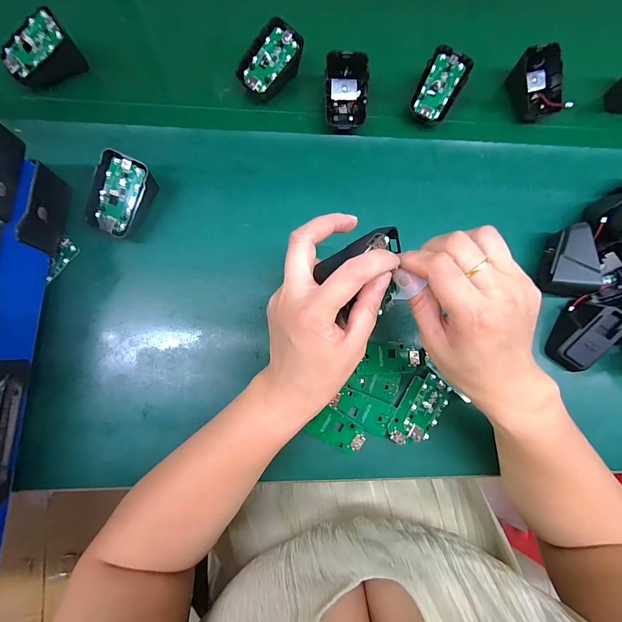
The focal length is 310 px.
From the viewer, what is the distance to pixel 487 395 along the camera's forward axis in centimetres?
20.4

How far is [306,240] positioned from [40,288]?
0.803 feet

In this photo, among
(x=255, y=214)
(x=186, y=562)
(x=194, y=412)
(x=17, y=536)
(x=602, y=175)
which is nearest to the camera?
(x=186, y=562)

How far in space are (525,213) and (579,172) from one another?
9.2cm

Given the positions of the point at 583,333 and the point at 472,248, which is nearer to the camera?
the point at 472,248

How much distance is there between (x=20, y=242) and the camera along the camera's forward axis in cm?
24.7

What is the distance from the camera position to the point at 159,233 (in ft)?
1.01

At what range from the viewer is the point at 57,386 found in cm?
28.1

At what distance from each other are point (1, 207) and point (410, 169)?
14.14 inches

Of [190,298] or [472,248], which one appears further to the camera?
[190,298]

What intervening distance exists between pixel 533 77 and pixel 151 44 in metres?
0.87

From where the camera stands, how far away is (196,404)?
28.7 centimetres

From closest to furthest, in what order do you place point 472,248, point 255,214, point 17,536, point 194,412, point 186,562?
point 472,248 < point 186,562 < point 194,412 < point 255,214 < point 17,536

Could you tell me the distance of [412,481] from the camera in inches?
12.95

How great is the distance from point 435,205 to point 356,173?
0.300 ft

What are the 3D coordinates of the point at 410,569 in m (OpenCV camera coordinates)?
(0.061, 0.159, 0.194)

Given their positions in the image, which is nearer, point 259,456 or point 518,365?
point 518,365

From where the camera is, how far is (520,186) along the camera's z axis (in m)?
0.35

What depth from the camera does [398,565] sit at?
7.78 inches

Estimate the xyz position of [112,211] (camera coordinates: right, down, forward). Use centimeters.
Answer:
(-18.0, -9.0, 28.2)

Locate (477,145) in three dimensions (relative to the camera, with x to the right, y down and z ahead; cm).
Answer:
(18.3, -18.2, 35.0)

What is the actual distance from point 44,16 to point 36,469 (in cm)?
41.4

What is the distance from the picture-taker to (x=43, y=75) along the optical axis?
1.026ft
